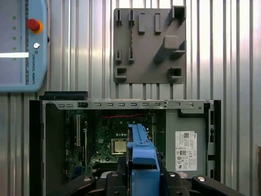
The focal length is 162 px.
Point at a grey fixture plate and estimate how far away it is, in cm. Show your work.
Location: (148, 45)
Edge pixels: (149, 8), (149, 83)
Size in the image = 83 - 8 = 75 px
Actual size ≈ 21.4 cm
Distance = focal length · actual size / size in the image = 162 · 21.4 / 75 = 46.2 cm
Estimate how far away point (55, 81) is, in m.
0.468
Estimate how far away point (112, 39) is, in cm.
47.0
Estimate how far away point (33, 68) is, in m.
0.427
